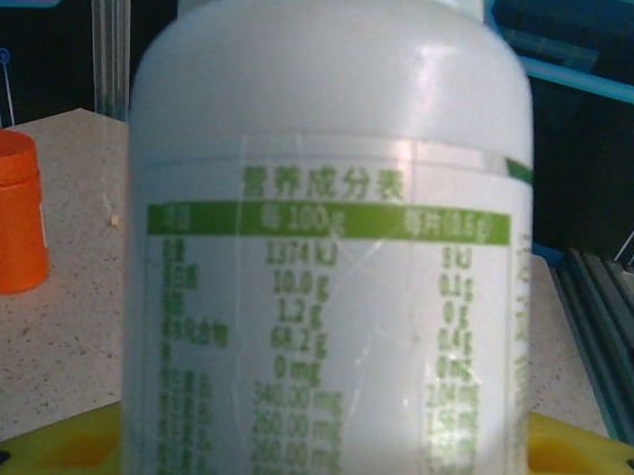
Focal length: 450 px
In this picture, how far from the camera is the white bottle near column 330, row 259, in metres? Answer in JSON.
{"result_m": 0.045}
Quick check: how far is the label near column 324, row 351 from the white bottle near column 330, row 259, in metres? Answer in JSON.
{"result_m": 0.009}
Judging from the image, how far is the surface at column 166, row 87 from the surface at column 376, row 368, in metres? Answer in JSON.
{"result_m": 0.039}
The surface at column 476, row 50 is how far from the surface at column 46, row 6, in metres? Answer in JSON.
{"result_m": 0.681}
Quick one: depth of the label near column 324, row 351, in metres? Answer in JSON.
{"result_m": 0.044}
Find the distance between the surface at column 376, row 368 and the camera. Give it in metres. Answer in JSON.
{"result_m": 0.045}
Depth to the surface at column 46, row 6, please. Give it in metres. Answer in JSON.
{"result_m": 0.559}
